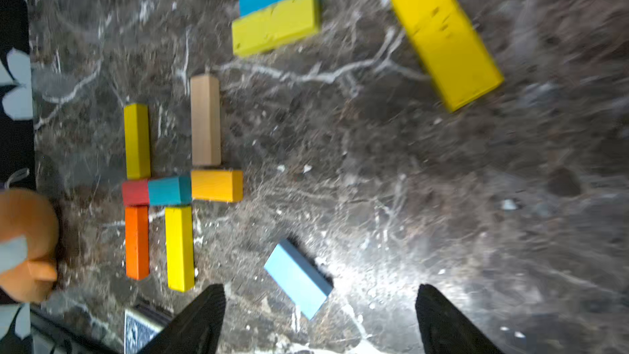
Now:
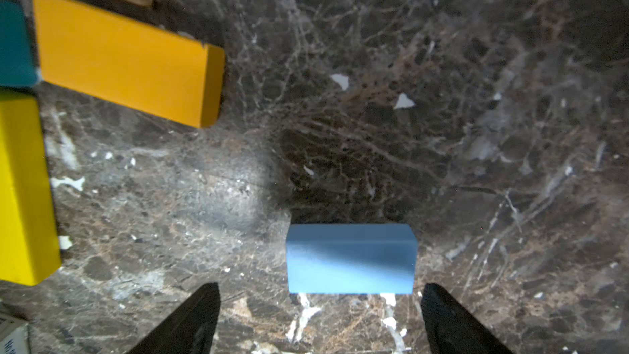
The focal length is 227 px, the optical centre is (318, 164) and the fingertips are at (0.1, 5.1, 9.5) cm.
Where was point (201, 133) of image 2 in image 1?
[238, 205]
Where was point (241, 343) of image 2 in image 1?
[269, 336]
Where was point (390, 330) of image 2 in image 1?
[351, 317]
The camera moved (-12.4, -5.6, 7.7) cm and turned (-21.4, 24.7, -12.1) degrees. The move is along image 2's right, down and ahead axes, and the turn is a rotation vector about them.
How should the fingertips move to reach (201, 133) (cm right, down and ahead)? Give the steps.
In image 1: (238, 205)
Lens distortion: small
Without the rotation = (238, 205) rotated by (21.4, -24.7, 12.1) degrees = (95, 80)
Shift in x = 95 - 201 = -106 px
Pixels from centre = 95 - 318 = -223 px
Depth = (focal length · move right - pixels from centre · move ahead) / shift = (227 · (-12.4) - (-223) · 7.7) / (-106) = (-2814.8 - (-1717.1)) / (-106) = -1097.7 / (-106) = 10.4 cm
Right of the camera = (x - centre x) · depth / focal length = (201 - 318) · 10.4 / 227 = -5.4 cm
Down from the camera = (y - centre y) · depth / focal length = (133 - 164) · 10.4 / 227 = -1.4 cm
Offset = (right, down, depth) - fingertips = (-5.4, -1.4, 10.4) - (0.1, 5.1, 9.5) = (-5.5, -6.5, 0.9) cm
Is that point where the fingertips would close? no
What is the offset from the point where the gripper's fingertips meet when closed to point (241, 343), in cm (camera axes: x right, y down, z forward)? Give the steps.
In image 1: (269, 336)
Lens distortion: small
Without the rotation = (269, 336) rotated by (21.4, -24.7, 12.1) degrees = (140, 226)
Shift in y = 226 - 343 = -117 px
Pixels from centre = 226 - 164 = 62 px
Depth = (focal length · move down - pixels from centre · move ahead) / shift = (227 · (-5.6) - 62 · 7.7) / (-117) = (-1271.2 - 477.4) / (-117) = -1748.6 / (-117) = 14.9 cm
Right of the camera ≈ -5.1 cm
Down from the camera ≈ 11.0 cm
Offset = (right, down, depth) - fingertips = (-5.1, 11.0, 14.9) - (0.1, 5.1, 9.5) = (-5.2, 5.9, 5.4) cm
Is that point where the fingertips would close? no
